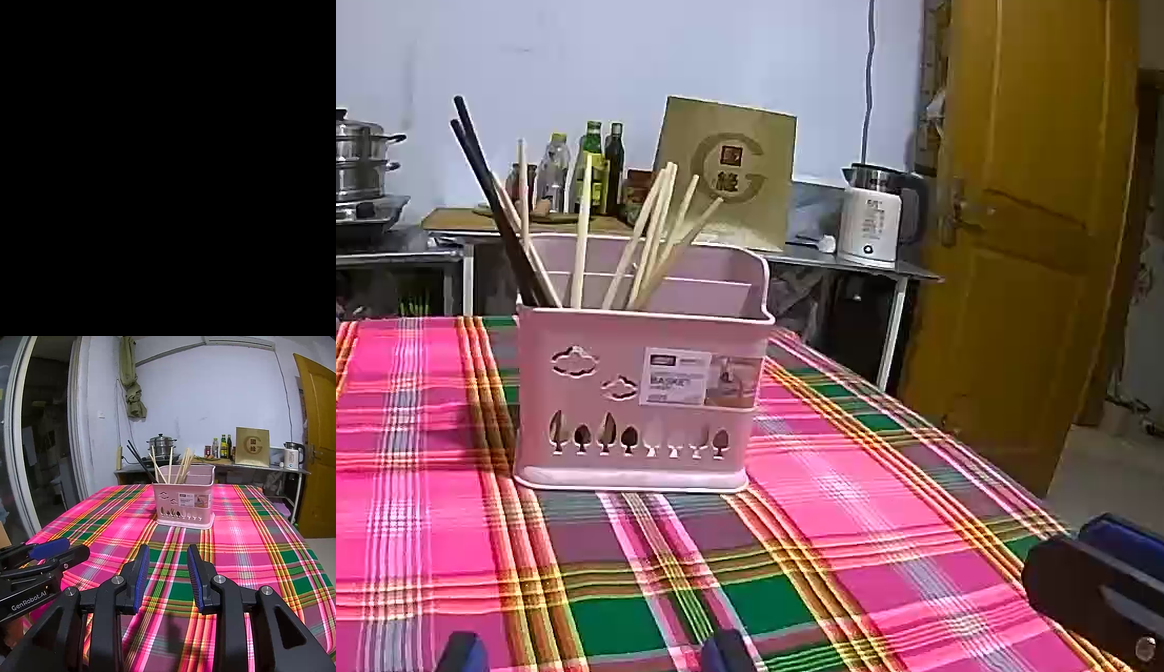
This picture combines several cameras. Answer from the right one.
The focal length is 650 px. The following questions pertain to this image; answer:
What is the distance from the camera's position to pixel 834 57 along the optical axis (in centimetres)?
182.1

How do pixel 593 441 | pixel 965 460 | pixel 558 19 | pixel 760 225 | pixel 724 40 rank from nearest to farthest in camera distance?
pixel 593 441, pixel 965 460, pixel 760 225, pixel 558 19, pixel 724 40

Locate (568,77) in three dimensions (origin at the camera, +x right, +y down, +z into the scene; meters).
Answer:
(-0.433, -0.708, 1.589)

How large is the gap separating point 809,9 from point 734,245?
0.882 metres

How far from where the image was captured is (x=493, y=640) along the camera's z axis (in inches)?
9.08

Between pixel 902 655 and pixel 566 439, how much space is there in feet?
0.727

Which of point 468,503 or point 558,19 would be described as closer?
point 468,503

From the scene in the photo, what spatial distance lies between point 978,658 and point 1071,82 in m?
1.921

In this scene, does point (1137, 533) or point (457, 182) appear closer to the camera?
point (1137, 533)

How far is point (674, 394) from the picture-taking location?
1.213 feet

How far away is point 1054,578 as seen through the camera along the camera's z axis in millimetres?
133

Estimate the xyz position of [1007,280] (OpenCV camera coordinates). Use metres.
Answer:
(0.753, -0.190, 1.783)

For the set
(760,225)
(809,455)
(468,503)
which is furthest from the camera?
(760,225)

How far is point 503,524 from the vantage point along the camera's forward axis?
0.312 metres

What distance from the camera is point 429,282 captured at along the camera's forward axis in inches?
48.13

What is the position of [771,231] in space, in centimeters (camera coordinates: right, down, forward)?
(5.4, -23.1, 143.0)

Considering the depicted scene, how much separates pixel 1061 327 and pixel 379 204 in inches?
76.60

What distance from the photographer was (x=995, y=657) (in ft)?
0.932

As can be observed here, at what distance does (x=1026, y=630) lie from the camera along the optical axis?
0.311 m

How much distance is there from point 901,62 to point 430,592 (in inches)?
79.87

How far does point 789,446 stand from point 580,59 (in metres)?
1.458

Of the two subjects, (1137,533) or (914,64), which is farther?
(914,64)

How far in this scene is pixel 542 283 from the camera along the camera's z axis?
0.370m
